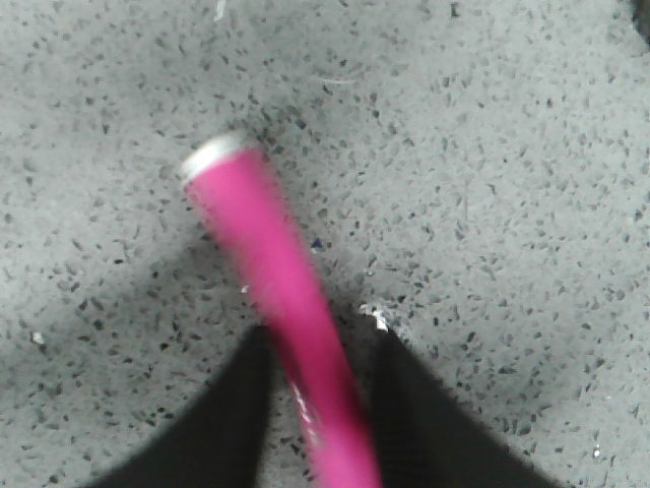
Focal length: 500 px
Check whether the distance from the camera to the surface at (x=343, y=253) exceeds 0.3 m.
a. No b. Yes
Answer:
a. No
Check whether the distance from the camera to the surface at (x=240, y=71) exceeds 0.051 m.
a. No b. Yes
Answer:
b. Yes
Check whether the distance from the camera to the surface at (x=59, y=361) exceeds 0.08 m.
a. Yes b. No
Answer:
a. Yes
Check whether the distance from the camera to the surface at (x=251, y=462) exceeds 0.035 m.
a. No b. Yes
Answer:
b. Yes
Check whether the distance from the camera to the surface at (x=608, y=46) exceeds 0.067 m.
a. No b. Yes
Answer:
b. Yes
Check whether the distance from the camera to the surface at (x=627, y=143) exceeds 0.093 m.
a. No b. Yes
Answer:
b. Yes
